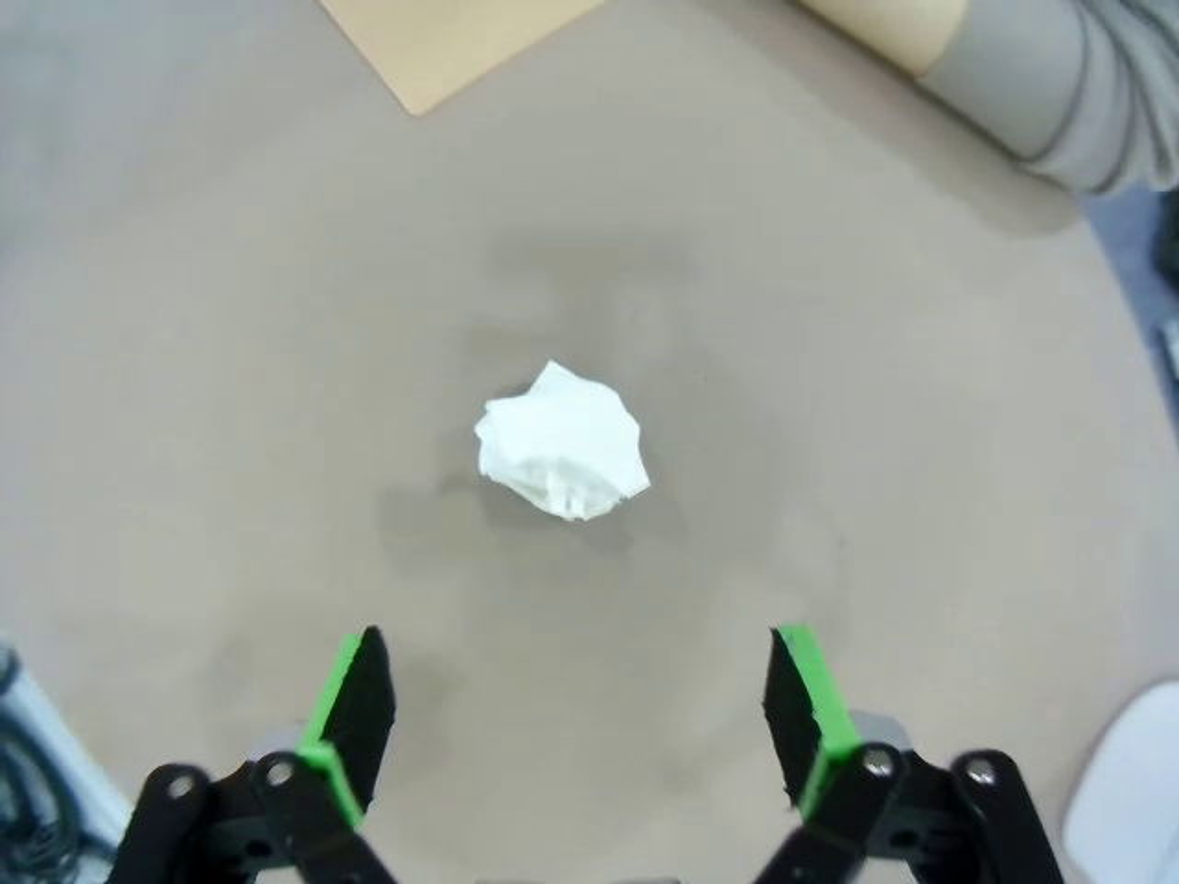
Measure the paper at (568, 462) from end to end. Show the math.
Real span ~ 5.0 cm
Endpoints: (523, 394), (602, 512)
Span in pixels = sqrt((602 - 523)**2 + (512 - 394)**2) = 142 px
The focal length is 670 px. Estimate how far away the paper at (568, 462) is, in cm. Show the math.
Distance = focal length * real span / span in pixels = 670 * 5.0 / 142 = 23.6 cm
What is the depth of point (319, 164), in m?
0.243
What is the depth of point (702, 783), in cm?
28.1
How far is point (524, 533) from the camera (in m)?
0.264
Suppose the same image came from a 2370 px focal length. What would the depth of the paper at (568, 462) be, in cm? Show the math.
Distance = focal length * real span / span in pixels = 2370 * 5.0 / 142 = 83.5 cm
